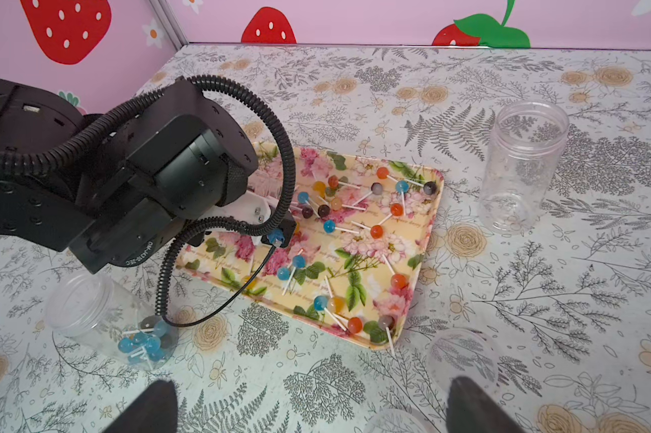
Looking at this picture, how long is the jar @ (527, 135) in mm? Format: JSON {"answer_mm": 119}
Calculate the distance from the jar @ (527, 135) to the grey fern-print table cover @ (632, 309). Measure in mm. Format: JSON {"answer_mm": 161}
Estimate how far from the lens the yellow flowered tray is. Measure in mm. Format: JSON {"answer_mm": 378}
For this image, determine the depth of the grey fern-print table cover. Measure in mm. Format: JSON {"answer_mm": 283}
